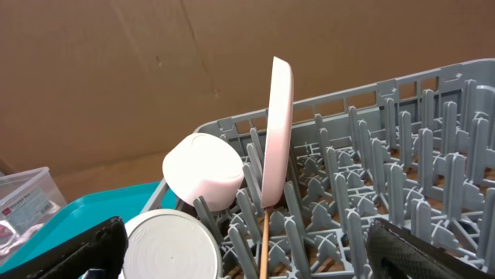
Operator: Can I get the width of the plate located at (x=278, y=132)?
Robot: ~2.2 cm.
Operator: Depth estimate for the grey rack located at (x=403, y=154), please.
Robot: ~36.0 cm.
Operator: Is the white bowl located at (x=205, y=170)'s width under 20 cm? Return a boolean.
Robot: True
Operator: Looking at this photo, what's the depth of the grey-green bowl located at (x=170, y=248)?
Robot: ~21.8 cm.
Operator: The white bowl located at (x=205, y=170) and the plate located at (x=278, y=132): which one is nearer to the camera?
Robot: The plate.
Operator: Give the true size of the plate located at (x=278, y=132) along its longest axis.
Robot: ~15.3 cm.
